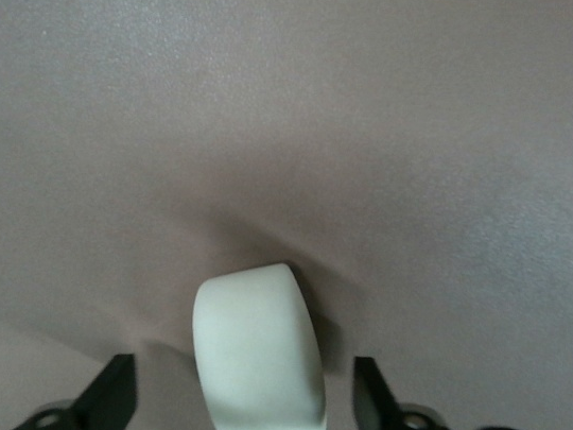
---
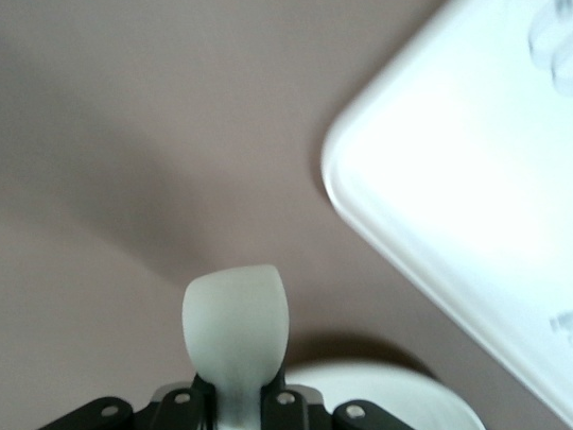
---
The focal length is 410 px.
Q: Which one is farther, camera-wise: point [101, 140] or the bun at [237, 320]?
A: Point [101, 140].
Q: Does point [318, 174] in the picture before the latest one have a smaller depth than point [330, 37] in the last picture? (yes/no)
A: Yes.
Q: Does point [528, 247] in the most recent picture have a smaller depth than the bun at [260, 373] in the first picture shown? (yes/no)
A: No.
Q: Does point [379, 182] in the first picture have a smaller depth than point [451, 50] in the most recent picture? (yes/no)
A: Yes.
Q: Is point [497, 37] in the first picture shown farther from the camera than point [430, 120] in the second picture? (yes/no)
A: No.
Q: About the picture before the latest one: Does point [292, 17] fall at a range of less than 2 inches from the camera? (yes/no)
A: No.
